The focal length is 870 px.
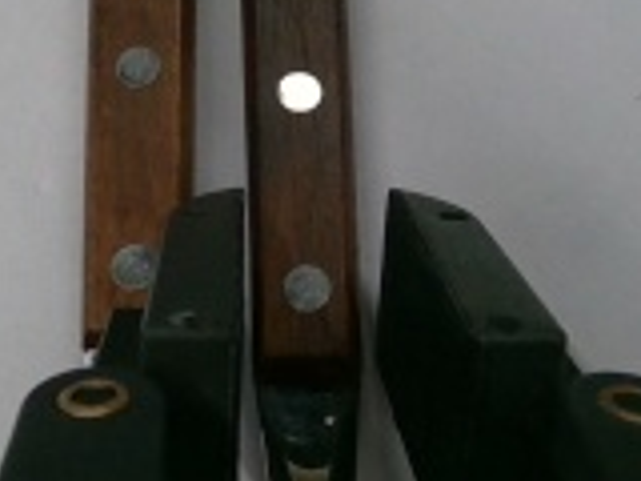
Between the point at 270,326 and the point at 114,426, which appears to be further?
the point at 270,326

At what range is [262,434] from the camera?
9.0cm

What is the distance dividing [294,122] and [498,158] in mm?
39

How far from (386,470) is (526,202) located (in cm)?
4.5

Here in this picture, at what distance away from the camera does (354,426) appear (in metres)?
0.092

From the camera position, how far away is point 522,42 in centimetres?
13.0

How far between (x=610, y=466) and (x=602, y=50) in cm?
8.2

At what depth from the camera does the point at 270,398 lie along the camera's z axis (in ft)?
0.294

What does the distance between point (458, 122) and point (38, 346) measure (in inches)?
2.59

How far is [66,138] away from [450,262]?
6.3 cm

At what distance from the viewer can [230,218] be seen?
92 mm

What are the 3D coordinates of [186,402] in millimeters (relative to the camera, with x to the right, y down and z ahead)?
(-11, 14, 73)

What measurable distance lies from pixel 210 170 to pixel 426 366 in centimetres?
4.4

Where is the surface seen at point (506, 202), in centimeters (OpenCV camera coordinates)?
(2.5, -0.5, 12.2)

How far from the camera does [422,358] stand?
0.084 metres

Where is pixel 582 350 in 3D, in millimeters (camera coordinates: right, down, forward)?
(33, 14, 116)

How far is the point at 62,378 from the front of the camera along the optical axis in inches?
2.78

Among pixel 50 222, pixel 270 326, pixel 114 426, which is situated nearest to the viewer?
pixel 114 426

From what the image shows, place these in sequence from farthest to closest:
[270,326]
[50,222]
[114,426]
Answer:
[50,222] → [270,326] → [114,426]

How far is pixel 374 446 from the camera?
0.311 ft

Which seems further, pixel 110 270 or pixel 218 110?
pixel 218 110

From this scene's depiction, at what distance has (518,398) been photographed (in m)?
0.073
